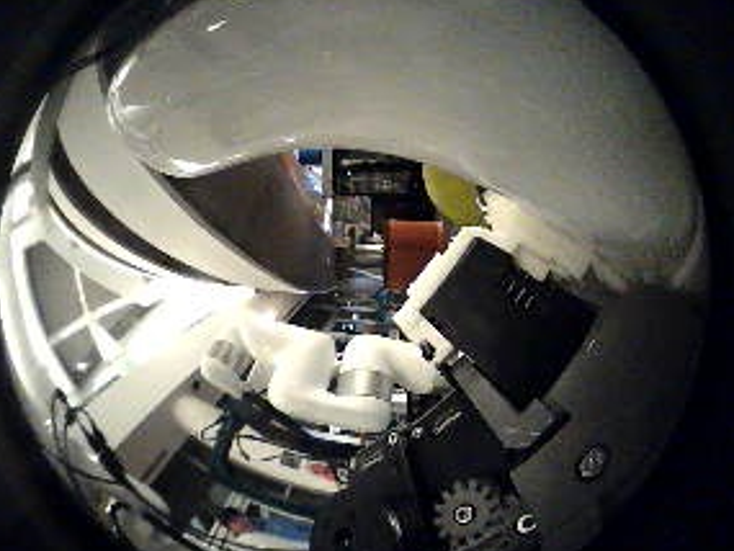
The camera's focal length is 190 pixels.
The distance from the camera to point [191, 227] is 1.30 meters.
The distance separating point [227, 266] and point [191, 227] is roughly 0.94 meters.
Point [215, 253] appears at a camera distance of 1.80 meters.
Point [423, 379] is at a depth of 0.30 meters.
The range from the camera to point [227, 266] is 2.16 meters.
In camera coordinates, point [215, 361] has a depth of 0.28 meters.
